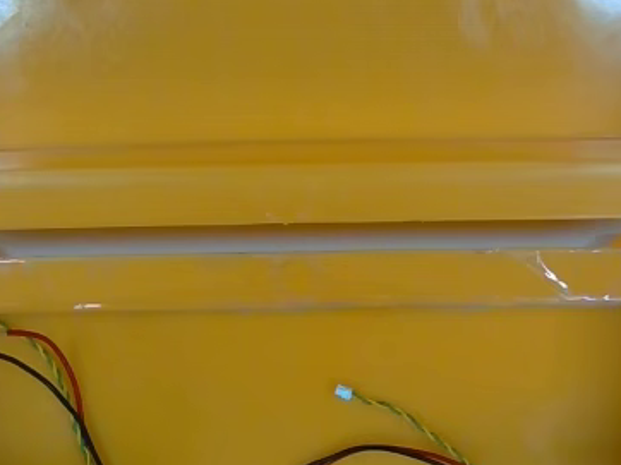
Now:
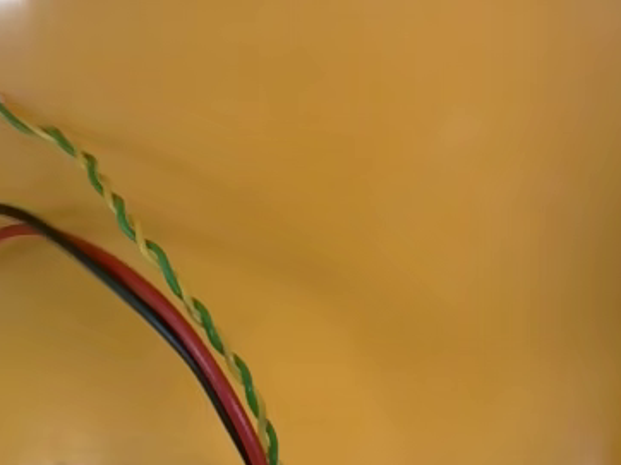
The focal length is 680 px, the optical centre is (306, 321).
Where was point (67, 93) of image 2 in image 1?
[382, 388]
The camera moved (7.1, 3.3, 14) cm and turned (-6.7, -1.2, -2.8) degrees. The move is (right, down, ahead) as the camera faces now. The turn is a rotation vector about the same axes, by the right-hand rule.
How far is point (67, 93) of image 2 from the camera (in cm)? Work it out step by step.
Match in image 1: (382, 388)
Lens distortion: small
Corrected for the turn = (382, 388) rotated by (6.7, 1.2, 2.8) degrees = (395, 312)
Parallax in x = 395 - 67 = 328 px
Pixels from centre = 395 - 306 = 89 px
Depth = (focal length * move right - pixels from centre * move ahead) / parallax = (680 * 7.1 - 89 * 14) / 328 = (4828 - 1246) / 328 = 3582 / 328 = 10.9 cm
